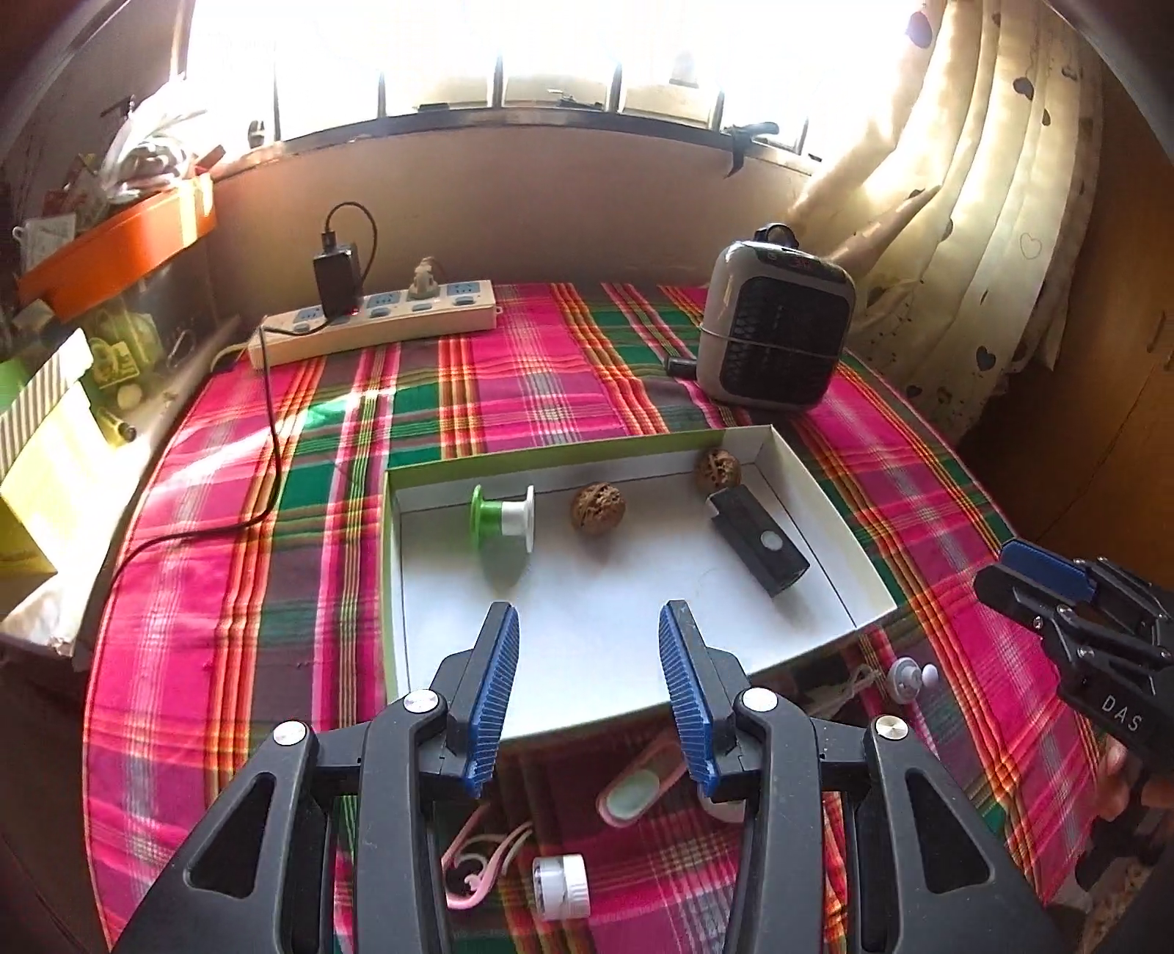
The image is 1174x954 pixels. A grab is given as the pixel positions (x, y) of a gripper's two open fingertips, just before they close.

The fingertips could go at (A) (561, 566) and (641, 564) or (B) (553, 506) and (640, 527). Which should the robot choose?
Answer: B

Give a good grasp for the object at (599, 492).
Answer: [[561, 515], [631, 527]]

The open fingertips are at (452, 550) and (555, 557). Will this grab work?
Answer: Yes

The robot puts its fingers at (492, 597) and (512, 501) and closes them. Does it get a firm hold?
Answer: Yes

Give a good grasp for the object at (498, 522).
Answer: [[456, 539], [553, 539]]

